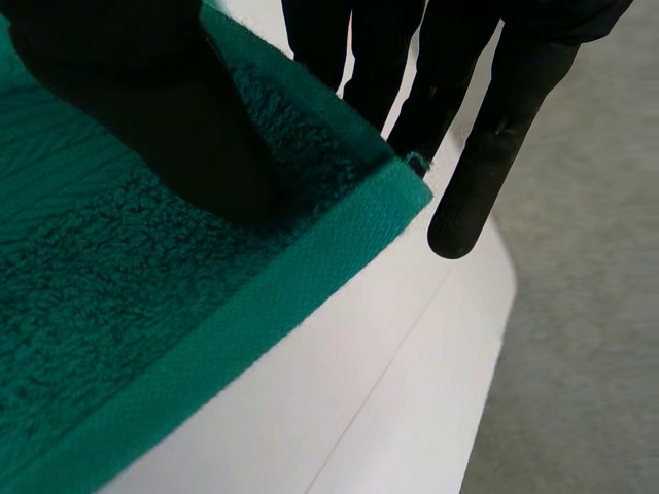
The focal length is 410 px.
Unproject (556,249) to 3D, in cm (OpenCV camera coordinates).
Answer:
(33.9, 0.9, 59.2)

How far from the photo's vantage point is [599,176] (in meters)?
0.526

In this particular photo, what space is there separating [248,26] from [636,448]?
838 mm

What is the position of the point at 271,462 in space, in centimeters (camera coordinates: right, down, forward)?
(-3.1, 12.6, 23.2)

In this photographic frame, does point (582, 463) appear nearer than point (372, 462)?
No

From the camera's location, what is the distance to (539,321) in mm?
654

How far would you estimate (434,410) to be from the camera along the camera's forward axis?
0.357 m

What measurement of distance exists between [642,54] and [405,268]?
386 millimetres

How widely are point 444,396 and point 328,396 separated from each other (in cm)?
15.9

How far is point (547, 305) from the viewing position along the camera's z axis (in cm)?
63.5

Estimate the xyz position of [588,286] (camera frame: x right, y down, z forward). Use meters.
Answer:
(0.386, 0.063, 0.592)

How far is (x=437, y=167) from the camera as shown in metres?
0.503

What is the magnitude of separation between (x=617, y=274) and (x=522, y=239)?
131 mm

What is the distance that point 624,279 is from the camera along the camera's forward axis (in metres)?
0.563

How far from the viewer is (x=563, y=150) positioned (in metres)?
0.535

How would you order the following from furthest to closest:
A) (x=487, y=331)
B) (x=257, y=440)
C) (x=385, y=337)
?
(x=487, y=331), (x=385, y=337), (x=257, y=440)

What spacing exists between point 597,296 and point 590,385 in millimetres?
170

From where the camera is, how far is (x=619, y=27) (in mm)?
459

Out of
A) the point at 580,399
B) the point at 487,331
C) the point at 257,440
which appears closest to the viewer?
the point at 257,440

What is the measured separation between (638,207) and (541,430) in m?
0.453

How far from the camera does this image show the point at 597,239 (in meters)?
0.559

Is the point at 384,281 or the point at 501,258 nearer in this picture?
the point at 384,281

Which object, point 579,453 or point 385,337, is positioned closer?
point 385,337
